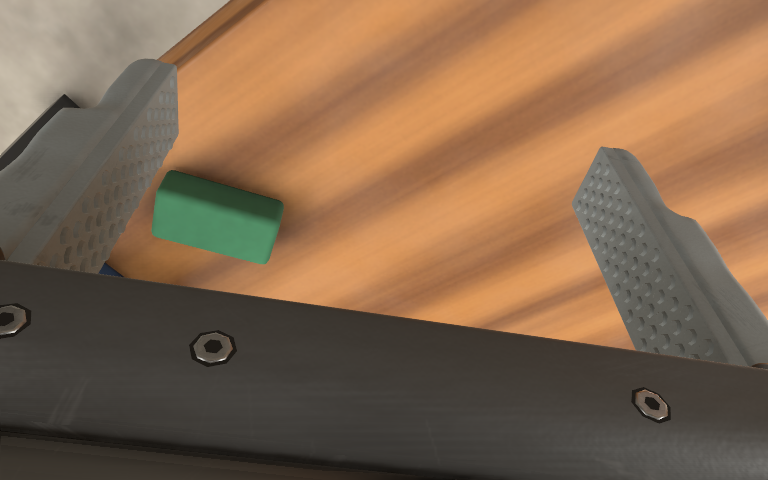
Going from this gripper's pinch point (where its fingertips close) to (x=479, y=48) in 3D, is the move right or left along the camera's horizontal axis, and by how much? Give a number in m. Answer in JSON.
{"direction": "right", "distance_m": 0.032}

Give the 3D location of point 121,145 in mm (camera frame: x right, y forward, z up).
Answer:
(-51, 108, 18)

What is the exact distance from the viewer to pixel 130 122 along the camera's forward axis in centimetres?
11.3

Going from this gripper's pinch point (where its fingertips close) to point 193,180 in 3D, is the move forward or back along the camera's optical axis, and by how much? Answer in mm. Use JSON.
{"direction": "forward", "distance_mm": 81}

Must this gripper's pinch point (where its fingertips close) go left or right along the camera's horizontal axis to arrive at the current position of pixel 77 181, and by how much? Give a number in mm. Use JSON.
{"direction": "left", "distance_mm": 54}

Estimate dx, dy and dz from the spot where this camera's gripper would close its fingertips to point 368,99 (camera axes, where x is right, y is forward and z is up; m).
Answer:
(-0.008, 0.063, 0.027)

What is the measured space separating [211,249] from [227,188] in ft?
0.088

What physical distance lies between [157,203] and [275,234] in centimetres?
4.8

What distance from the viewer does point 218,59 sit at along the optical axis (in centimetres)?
20.4

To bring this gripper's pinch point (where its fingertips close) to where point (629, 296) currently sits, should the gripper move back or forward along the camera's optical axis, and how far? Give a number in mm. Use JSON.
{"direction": "back", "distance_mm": 24}

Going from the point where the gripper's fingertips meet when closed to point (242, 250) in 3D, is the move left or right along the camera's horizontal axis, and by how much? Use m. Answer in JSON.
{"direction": "left", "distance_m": 0.062}

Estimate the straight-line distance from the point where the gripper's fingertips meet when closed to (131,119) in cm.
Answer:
6.4

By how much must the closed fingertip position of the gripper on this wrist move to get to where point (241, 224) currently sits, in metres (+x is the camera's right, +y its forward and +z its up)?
(-0.060, 0.080, -0.020)

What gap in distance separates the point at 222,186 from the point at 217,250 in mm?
27

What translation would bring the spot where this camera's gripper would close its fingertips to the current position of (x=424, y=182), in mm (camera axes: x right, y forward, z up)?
(15, 88, -2)

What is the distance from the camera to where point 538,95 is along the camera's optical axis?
213 millimetres

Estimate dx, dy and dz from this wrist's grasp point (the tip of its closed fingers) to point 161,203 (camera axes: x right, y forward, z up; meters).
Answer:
(-0.090, 0.073, -0.012)

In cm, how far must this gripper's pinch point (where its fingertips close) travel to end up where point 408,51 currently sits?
6.6

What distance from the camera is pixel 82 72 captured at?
43.15 inches

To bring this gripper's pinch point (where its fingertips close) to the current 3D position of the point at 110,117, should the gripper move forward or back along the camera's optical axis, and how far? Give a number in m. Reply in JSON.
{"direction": "back", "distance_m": 0.039}
